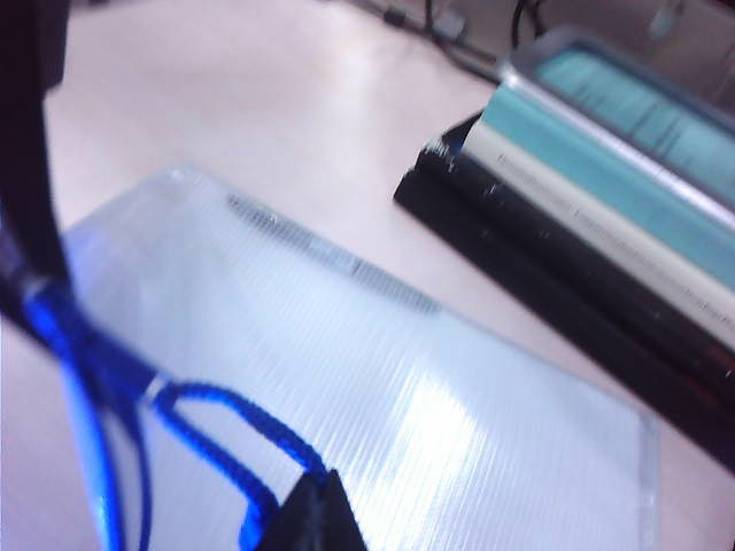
Input: Tell me the distance from the viewpoint to point (411,367). (Unit: mm) Return JSON.
Output: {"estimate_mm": 298}
Input: How far is point (70,493) to point (368,203), in mm? Return JSON.
Output: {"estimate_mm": 245}
Input: Determine whether point (70,493) or point (489,471) is closer to the camera. Return JSON.
Output: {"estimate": "point (70,493)"}
Input: What depth would a depth sensor at the camera report for point (384,303), in mm? Return JSON.
Output: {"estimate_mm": 321}
Input: closest to cam between point (368,203) and point (38,493)? Return JSON.
Output: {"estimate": "point (38,493)"}
Input: How far does point (610,69) lie from the point of view of this shot, in mm? Return JSON.
Output: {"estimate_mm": 397}
Input: For the log: distance between point (411,367) and point (38,493), in mm? Return JSON.
Output: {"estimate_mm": 183}
